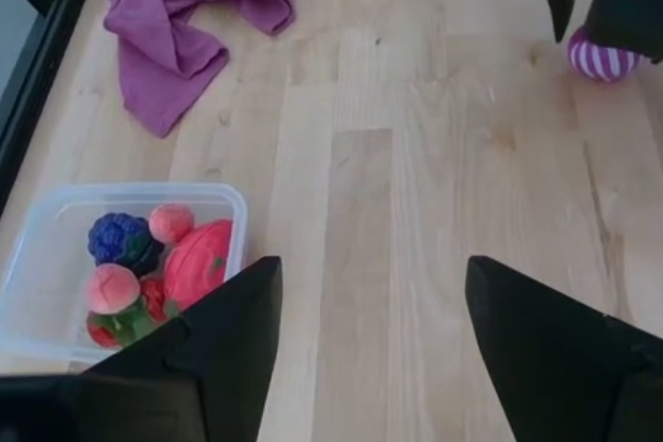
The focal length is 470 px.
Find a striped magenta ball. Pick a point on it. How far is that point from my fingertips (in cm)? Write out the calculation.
Where the fingertips would meet: pixel (379, 282), depth ~ 11.0 cm
Striped magenta ball: pixel (601, 63), depth ~ 33.7 cm
Ahead = object depth - fingertip depth = 33.7 - 11.0 = 22.7 cm
Right of the fingertips ~ 18.2 cm
Down from the fingertips ~ -11.8 cm
Total distance = sqrt(ahead**2 + right**2 + down**2) = sqrt(22.7**2 + 18.2**2 + (-11.8)**2) = 31.4 cm
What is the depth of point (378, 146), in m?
0.374
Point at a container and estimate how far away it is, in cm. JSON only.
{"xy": [38, 319], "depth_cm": 34.2}
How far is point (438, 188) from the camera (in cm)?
34.9
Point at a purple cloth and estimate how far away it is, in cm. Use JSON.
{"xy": [172, 55], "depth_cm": 43.7}
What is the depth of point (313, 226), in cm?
35.6
